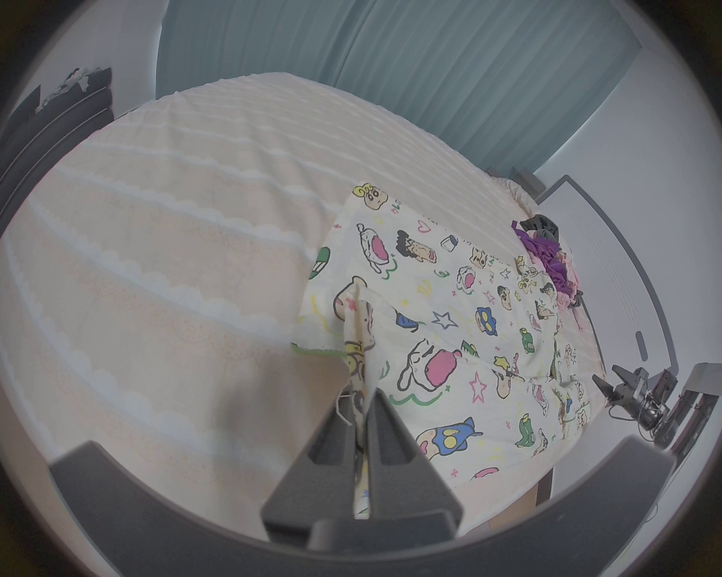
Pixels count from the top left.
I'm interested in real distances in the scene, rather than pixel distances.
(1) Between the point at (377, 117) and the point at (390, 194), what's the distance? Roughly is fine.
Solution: approx. 591 millimetres
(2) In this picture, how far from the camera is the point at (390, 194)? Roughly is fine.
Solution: approx. 284 millimetres
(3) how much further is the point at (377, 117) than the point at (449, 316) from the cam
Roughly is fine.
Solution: approx. 396 millimetres
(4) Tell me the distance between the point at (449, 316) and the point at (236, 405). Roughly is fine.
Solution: approx. 200 millimetres
